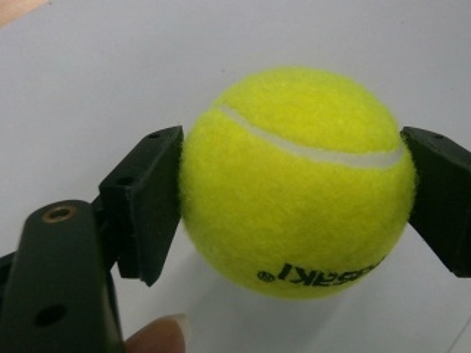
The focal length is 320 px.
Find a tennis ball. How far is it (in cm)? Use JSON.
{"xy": [298, 166], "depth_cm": 7.8}
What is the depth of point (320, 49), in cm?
20.3
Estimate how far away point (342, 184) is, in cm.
7.8
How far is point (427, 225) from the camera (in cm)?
9.7
